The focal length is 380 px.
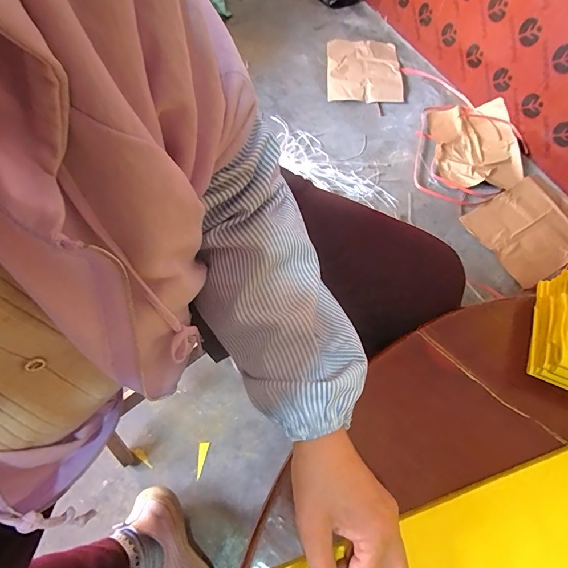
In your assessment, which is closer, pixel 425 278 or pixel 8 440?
pixel 8 440

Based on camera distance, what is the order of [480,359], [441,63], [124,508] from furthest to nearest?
[441,63] > [124,508] > [480,359]

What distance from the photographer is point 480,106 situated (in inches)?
52.38

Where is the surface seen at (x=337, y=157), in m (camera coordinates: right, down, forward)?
(0.172, -0.410, 1.217)

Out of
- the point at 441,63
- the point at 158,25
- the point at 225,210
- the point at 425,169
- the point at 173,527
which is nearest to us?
the point at 158,25

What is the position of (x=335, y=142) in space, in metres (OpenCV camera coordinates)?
(0.169, -0.469, 1.251)

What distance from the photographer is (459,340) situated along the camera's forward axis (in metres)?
0.413

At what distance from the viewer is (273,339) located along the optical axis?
0.994 ft

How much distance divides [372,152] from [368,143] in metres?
0.035

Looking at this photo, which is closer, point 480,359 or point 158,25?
point 158,25

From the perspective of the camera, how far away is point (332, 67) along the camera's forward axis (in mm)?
1430

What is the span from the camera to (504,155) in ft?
4.020

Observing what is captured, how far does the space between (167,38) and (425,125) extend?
4.321ft

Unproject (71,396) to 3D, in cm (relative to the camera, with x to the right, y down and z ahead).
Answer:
(-14.0, 7.3, 24.7)

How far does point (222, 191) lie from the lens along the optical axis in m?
0.293

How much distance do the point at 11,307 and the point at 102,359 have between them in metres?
0.058

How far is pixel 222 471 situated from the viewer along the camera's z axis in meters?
0.794

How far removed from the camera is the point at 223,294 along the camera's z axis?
31.8 centimetres

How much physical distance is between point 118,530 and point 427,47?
1.751m

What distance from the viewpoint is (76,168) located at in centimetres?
17.6

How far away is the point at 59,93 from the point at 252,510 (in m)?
0.818

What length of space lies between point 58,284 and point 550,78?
1406 millimetres

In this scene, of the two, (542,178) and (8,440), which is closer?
(8,440)
